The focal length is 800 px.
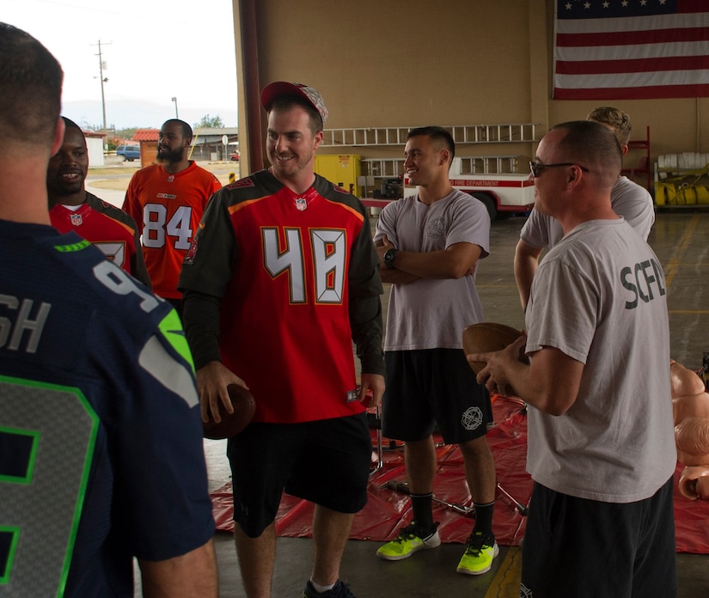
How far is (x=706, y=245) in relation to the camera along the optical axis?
14719 mm

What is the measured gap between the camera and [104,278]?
3.99ft

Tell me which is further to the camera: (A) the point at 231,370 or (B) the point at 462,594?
(B) the point at 462,594

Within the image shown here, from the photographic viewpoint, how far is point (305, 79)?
941 inches

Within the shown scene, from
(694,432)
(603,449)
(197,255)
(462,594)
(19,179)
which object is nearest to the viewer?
(19,179)

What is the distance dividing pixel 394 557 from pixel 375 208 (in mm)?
18090

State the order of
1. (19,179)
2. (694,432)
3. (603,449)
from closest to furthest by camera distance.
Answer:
(19,179), (603,449), (694,432)

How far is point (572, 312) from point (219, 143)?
103 ft

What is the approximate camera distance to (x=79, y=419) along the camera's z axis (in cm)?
117

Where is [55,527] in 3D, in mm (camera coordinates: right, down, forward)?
(-443, 338, 1186)

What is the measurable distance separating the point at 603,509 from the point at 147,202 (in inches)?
200

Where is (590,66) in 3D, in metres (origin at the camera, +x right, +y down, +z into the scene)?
(6.33, -6.23, 21.42)

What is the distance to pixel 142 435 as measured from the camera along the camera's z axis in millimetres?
1215

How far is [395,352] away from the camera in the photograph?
4.14 meters

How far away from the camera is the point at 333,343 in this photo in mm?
3209

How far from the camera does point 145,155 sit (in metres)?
24.5

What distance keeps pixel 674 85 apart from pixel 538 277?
817 inches

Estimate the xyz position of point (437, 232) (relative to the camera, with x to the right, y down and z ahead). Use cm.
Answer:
(43, -35, 416)

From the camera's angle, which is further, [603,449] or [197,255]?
[197,255]

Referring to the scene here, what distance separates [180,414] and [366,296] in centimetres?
227

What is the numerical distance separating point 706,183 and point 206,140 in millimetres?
20078

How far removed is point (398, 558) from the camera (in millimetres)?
4102

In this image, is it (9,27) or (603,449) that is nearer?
(9,27)
